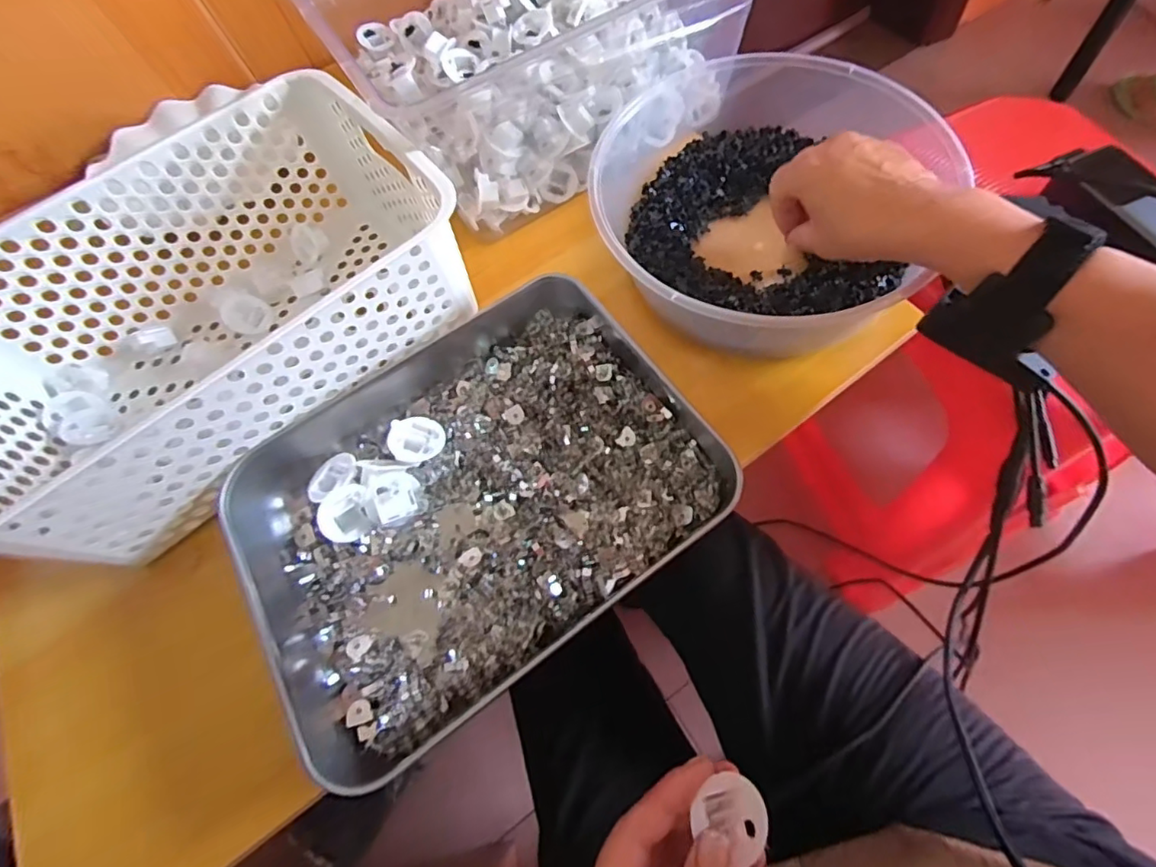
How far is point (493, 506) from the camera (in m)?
0.33
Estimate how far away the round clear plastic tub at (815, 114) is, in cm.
42.0
